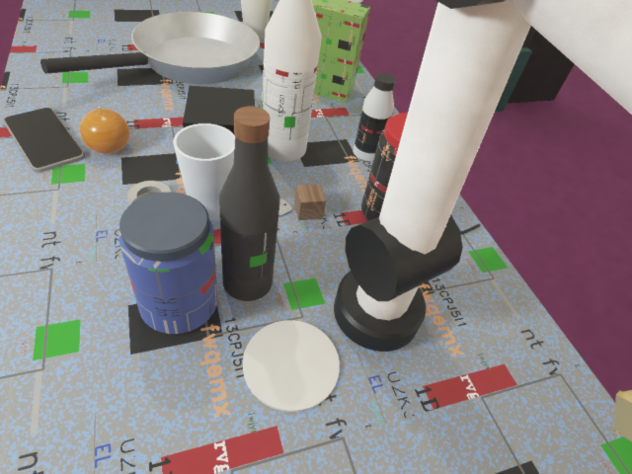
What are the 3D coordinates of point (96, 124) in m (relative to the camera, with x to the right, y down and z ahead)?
(-0.307, -0.156, 0.622)

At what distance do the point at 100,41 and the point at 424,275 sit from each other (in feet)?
2.72

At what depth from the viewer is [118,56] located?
0.76 metres

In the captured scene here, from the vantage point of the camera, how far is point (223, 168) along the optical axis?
536 mm

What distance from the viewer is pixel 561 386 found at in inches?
19.72

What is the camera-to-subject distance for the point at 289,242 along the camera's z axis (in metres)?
0.59

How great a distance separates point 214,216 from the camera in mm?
597

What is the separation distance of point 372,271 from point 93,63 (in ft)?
1.99

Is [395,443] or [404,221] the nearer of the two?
[404,221]

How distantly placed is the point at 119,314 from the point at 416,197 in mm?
345

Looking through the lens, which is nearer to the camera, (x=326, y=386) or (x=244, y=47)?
(x=326, y=386)

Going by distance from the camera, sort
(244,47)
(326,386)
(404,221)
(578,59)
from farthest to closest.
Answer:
1. (244,47)
2. (326,386)
3. (404,221)
4. (578,59)

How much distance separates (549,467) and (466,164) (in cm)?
31.9

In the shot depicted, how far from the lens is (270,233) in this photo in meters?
0.45

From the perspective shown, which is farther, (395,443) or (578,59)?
(395,443)

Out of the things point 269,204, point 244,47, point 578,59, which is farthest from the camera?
point 244,47

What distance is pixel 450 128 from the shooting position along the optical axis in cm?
31.8

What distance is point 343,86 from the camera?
831 mm

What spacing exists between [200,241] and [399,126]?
11.37 inches

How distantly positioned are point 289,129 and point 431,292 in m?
0.31

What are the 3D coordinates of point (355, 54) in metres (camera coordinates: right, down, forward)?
(0.069, -0.320, 0.784)

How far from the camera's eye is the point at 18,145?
0.65 metres

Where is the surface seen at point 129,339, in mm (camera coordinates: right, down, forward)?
(-198, 108, 473)
